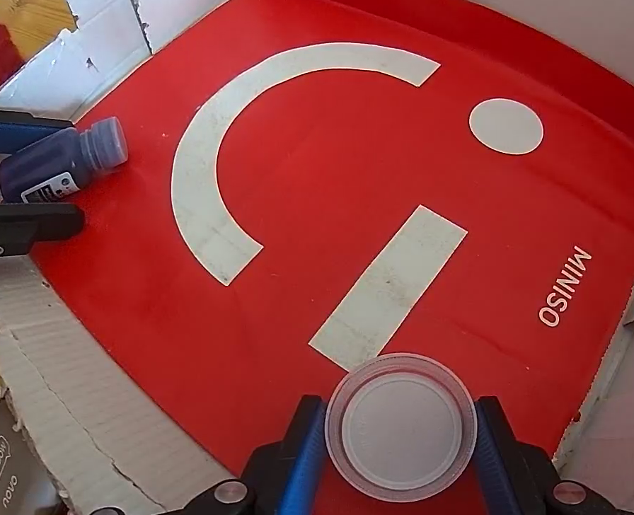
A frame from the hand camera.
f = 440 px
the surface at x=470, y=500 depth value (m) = 0.105
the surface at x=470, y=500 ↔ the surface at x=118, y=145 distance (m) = 0.183
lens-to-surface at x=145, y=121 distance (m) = 0.192
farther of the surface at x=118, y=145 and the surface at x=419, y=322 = surface at x=118, y=145
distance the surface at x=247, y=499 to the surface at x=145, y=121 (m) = 0.177
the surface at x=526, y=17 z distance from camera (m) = 0.153
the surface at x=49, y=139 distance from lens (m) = 0.155
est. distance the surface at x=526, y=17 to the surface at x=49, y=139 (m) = 0.207
